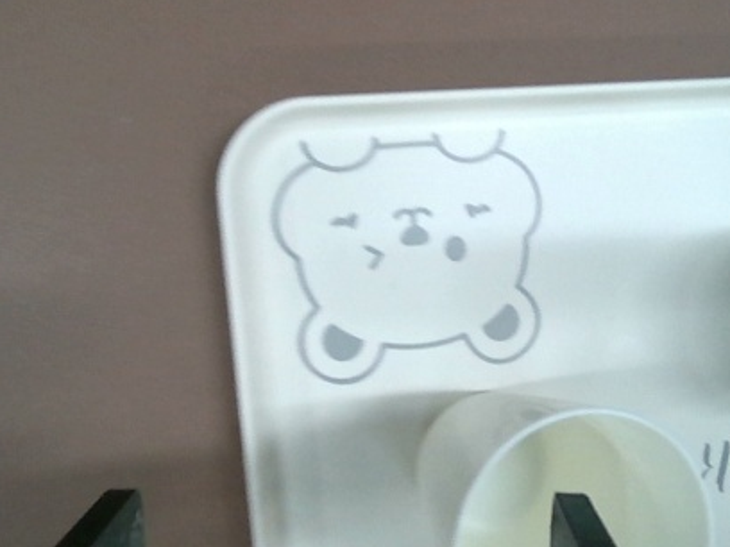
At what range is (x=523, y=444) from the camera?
0.861 feet

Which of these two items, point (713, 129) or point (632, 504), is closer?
point (632, 504)

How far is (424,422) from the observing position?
0.859ft

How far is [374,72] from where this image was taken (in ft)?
0.857

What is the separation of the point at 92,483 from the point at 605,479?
0.181 meters

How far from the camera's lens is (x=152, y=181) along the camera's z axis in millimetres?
249

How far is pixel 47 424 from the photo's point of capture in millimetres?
244

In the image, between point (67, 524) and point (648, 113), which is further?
point (648, 113)

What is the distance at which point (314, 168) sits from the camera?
0.833 feet

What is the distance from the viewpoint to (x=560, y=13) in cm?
27.2

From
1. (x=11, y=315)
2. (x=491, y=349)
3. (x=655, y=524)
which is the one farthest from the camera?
(x=491, y=349)

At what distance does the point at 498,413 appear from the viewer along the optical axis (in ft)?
0.747

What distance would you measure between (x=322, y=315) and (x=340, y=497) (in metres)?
0.068

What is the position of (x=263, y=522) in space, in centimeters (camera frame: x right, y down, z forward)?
(-3.6, 8.9, 25.0)

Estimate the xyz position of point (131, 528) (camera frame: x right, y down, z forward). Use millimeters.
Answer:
(-49, 54, 147)

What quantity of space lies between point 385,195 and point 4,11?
5.77 inches

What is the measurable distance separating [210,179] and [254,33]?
0.056 meters

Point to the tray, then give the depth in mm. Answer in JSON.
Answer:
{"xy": [653, 174], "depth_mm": 275}
